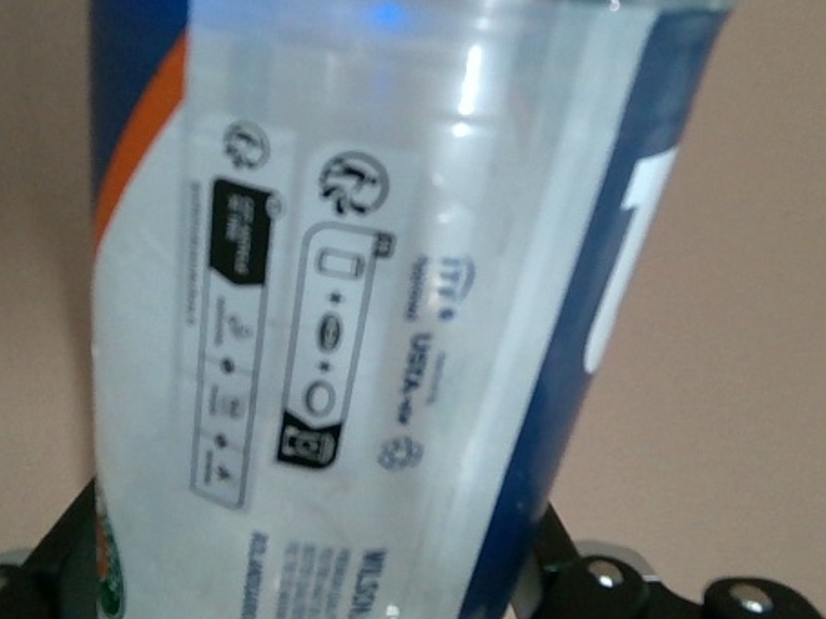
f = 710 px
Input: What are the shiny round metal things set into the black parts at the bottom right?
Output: They look like the heads of screws or bolts.
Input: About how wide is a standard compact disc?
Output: A standard compact disc is 12 centimetres across.
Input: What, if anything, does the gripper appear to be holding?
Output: A labelled plastic container
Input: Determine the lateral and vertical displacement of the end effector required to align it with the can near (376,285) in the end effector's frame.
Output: It needs 1.2 cm to the right and 6.2 cm up.
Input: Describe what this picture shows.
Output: A close-up of a clear, rounded plastic container with a blue, orange and white label printed with recycling symbols, between black gripper parts against a plain tan background.
